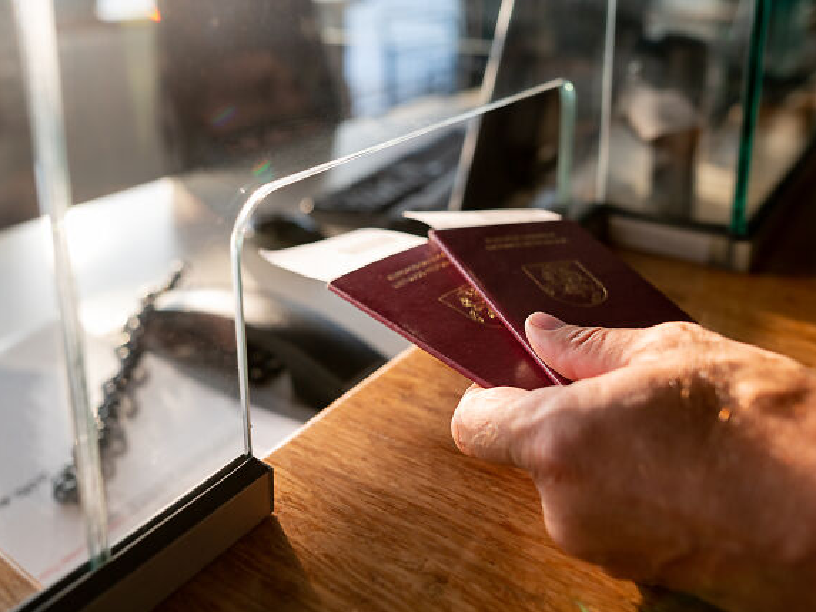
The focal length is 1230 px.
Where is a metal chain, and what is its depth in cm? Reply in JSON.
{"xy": [117, 391], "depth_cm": 69.2}
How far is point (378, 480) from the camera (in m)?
0.542
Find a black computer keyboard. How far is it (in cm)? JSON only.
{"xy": [400, 183], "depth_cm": 95.5}
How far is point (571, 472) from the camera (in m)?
0.462
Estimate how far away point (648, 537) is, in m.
0.455
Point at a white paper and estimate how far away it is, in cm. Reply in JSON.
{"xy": [30, 444], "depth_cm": 66.6}
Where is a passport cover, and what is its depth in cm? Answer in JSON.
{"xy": [552, 277], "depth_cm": 57.2}
